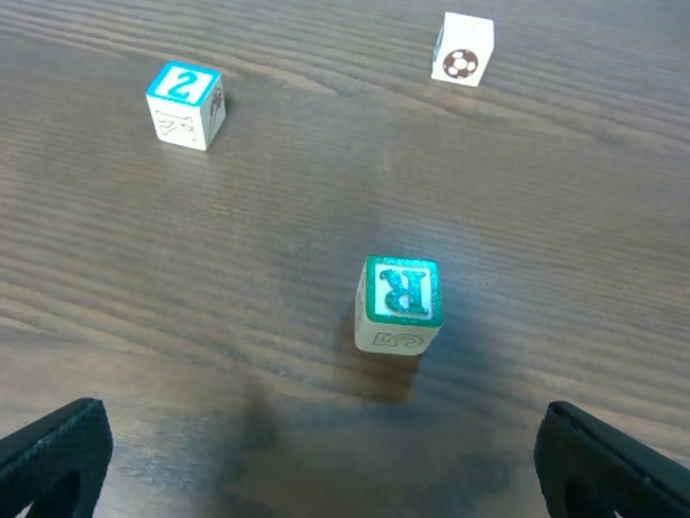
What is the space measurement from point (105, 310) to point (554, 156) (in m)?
0.256

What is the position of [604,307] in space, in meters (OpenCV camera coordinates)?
(0.124, 0.023, 0.230)

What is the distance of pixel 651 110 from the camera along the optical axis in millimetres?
313

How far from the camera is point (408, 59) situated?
315 mm

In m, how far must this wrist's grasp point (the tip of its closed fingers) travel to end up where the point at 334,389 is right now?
0.100

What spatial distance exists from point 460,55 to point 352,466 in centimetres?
24.1

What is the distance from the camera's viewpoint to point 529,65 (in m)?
0.326

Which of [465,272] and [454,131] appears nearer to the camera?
[465,272]

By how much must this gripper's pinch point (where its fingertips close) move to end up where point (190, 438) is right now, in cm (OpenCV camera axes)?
(-5.4, 3.5, 8.2)

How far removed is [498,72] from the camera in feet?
1.041

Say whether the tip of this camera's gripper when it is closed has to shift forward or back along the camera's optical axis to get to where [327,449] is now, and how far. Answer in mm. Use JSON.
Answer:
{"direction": "forward", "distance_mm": 86}

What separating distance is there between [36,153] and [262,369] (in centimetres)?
17.2

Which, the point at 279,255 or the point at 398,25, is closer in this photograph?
the point at 279,255

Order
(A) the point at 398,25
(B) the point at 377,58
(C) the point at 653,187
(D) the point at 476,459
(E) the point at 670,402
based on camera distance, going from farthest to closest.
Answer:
1. (A) the point at 398,25
2. (B) the point at 377,58
3. (C) the point at 653,187
4. (E) the point at 670,402
5. (D) the point at 476,459

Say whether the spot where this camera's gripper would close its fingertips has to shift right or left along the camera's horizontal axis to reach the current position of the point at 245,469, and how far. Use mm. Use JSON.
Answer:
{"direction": "left", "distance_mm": 32}

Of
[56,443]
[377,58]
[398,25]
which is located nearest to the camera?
[56,443]

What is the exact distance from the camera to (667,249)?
25.3cm

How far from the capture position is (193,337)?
197mm

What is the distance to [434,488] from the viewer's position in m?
0.178

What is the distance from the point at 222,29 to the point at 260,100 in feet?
0.248

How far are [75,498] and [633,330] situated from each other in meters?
0.233

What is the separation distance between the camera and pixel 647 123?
1.003 ft

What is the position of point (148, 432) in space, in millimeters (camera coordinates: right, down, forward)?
(-76, 67, 176)

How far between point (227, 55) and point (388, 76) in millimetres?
105

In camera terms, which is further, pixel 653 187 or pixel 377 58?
pixel 377 58

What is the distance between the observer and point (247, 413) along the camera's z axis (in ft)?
0.603

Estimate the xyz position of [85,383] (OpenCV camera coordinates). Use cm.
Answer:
(-10.5, 5.0, 18.2)
